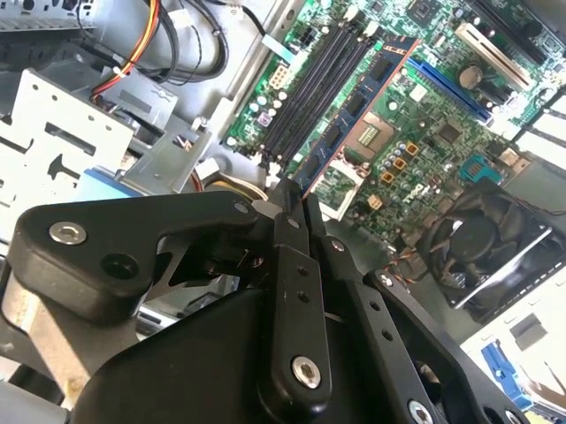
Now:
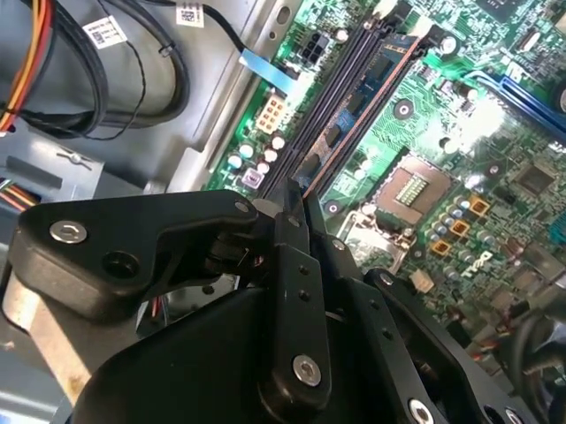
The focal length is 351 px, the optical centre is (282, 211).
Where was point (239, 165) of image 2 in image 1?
[256, 110]
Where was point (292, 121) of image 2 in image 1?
[292, 83]
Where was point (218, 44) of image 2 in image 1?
[249, 30]
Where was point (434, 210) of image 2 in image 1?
[383, 151]
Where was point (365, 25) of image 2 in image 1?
[339, 24]
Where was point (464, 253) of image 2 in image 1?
[404, 183]
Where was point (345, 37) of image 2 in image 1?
[327, 31]
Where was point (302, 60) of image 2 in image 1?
[300, 44]
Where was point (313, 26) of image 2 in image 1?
[308, 23]
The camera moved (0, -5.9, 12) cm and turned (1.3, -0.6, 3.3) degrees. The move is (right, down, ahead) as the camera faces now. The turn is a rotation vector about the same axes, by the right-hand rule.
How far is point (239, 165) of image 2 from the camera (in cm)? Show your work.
In image 1: (256, 110)
Lens distortion: small
With the camera's turn undone = (256, 110) rotated by (-1.3, 0.6, -3.3) degrees = (254, 120)
Disparity in y = 120 - 165 = -45 px
Pixels from centre = 120 - 211 = -91 px
Depth = (focal length * move down - pixels from centre * move ahead) / disparity = (351 * (-5.9) - (-91) * 12) / (-45) = (-2070.9 - (-1092)) / (-45) = -978.9 / (-45) = 21.8 cm
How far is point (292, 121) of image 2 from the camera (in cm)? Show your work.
In image 1: (292, 83)
Lens distortion: small
With the camera's turn undone = (292, 83) rotated by (-1.3, 0.6, -3.3) degrees = (288, 91)
Disparity in y = 91 - 121 = -30 px
Pixels from centre = 91 - 211 = -120 px
Depth = (focal length * move down - pixels from centre * move ahead) / disparity = (351 * (-5.9) - (-120) * 12) / (-30) = (-2070.9 - (-1440)) / (-30) = -630.9 / (-30) = 21.0 cm
